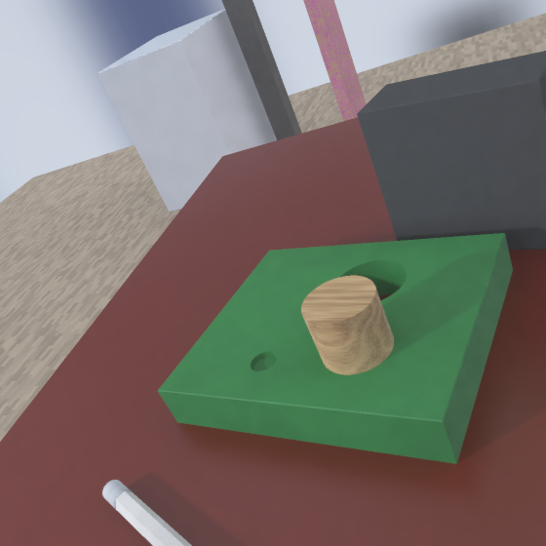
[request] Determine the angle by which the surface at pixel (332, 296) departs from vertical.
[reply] 90°.
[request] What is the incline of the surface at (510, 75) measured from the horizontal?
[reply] 0°.
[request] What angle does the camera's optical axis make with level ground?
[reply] 28°.
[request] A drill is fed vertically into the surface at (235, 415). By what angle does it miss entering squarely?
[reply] 90°.
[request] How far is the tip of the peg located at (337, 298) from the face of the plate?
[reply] 30 mm.
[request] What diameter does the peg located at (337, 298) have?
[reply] 36 mm.
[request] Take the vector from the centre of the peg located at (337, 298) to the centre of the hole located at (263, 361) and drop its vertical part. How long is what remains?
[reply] 50 mm.
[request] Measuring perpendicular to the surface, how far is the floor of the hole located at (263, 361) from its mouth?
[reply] 3 mm.
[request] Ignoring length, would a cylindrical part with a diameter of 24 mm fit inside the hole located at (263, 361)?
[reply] No.
